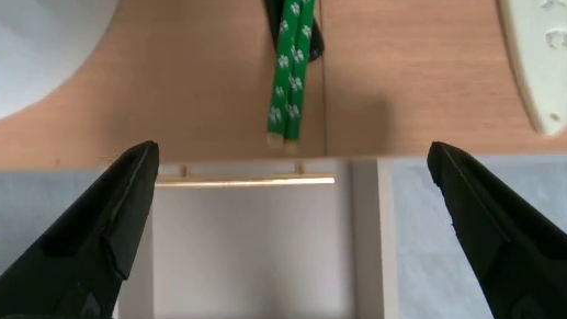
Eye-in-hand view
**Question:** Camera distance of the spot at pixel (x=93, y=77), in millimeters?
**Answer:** 147 millimetres

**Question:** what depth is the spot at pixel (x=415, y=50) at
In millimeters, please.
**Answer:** 151 millimetres

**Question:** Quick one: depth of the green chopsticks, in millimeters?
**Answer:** 148 millimetres

